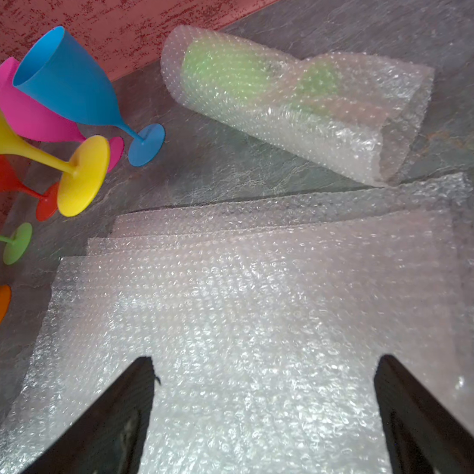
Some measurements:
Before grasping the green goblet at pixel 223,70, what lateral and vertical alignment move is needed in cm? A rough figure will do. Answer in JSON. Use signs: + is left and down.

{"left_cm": 4, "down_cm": -8}

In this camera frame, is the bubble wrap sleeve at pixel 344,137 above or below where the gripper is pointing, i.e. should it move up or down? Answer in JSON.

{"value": "up"}

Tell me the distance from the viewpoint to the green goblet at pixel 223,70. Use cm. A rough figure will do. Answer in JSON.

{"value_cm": 30}

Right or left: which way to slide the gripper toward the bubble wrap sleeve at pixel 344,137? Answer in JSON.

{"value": "right"}

